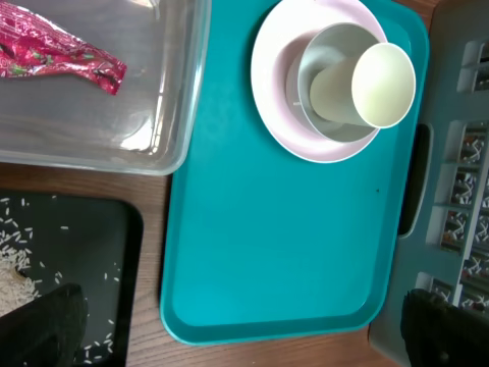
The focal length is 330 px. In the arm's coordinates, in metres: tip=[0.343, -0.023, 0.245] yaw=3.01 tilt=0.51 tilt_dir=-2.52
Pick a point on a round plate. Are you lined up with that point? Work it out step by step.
Round plate: pixel (300, 16)
Going straight down, the gripper lands at: (147, 189)
Error right in the image ≈ 0.161 m
Error up in the image ≈ 0.184 m
Image right, in the arm's axes = (cos(yaw), sin(yaw)) = (cos(3.01), sin(3.01)) = (-0.991, 0.131)
Image up, in the arm's axes = (-sin(yaw), cos(yaw)) = (-0.131, -0.991)
Move = error right * image right + error up * image up = 0.161 * (-0.991, 0.131) + 0.184 * (-0.131, -0.991) = (-0.184, -0.161) m
Target = tip + move = (0.343, -0.023) + (-0.184, -0.161) = (0.159, -0.184) m
Length of the move = sqrt((-0.184)^2 + (-0.161)^2) = 0.244 m
Lined up (within 0.02 m)? 0.244 >= 0.02, so no
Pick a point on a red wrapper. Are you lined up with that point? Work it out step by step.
Red wrapper: pixel (18, 46)
Going straight down, the gripper lands at: (147, 189)
Error right in the image ≈ -0.094 m
Error up in the image ≈ 0.118 m
Image right, in the arm's axes = (cos(yaw), sin(yaw)) = (cos(3.01), sin(3.01)) = (-0.991, 0.131)
Image up, in the arm's axes = (-sin(yaw), cos(yaw)) = (-0.131, -0.991)
Move = error right * image right + error up * image up = -0.094 * (-0.991, 0.131) + 0.118 * (-0.131, -0.991) = (0.078, -0.129) m
Target = tip + move = (0.343, -0.023) + (0.078, -0.129) = (0.421, -0.152) m
Length of the move = sqrt(0.078^2 + (-0.129)^2) = 0.151 m
Lined up (within 0.02 m)? 0.151 >= 0.02, so no
